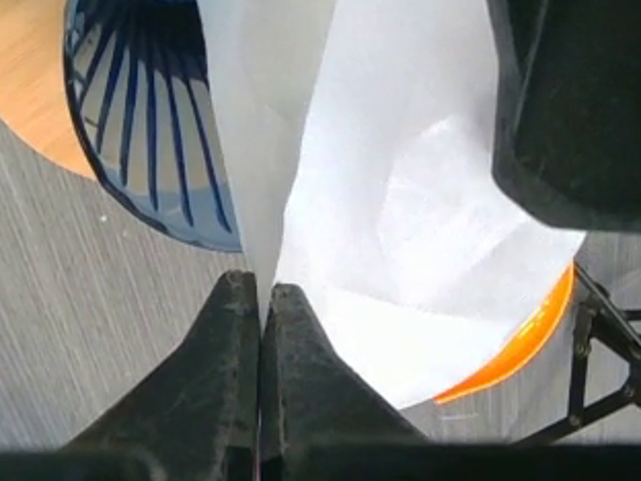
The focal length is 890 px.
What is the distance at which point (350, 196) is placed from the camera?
5.93 inches

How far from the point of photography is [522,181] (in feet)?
0.418

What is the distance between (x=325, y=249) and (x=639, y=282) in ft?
1.449

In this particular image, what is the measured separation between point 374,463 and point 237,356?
71mm

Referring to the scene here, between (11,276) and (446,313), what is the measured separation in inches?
8.53

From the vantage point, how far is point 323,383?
9.5 cm

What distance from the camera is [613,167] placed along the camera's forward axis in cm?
11.0

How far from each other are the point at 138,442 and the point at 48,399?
311mm

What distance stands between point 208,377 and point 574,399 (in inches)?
18.00

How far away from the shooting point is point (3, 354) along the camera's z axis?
346 mm

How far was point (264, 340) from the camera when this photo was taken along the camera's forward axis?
0.369 ft

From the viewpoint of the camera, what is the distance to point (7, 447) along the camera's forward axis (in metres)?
0.370

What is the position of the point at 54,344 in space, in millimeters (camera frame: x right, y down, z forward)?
(-107, 41, 356)

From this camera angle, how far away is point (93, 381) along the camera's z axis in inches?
14.77

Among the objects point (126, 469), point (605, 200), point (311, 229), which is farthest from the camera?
point (311, 229)

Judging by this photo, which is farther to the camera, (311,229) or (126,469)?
(311,229)

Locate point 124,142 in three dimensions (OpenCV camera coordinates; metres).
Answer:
(-0.043, -0.021, 0.191)

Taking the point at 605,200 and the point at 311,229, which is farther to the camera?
the point at 311,229

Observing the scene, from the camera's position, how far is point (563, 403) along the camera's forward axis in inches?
22.71

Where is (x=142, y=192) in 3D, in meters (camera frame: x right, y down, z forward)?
(-0.038, -0.010, 0.188)

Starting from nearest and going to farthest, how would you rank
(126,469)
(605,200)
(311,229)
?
(126,469) → (605,200) → (311,229)
